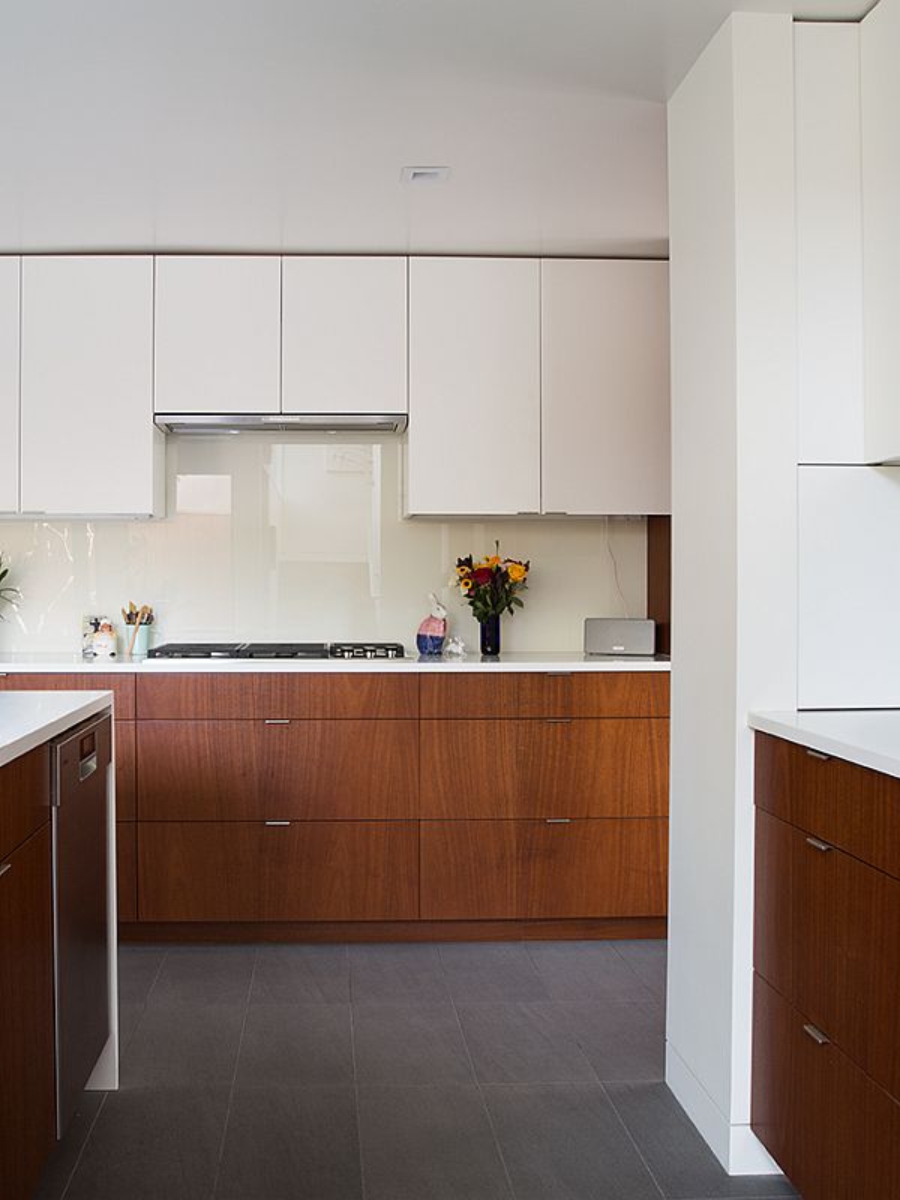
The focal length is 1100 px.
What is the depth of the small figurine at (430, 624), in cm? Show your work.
Opposite edges: (438, 596), (424, 661)
Actual size ≈ 25.6 cm
Apparent size = √((438 − 424)² + (661 − 596)²) = 66 px
Depth = focal length × actual size ÷ apparent size = 1100 × 25.6 ÷ 66 = 426.7 cm
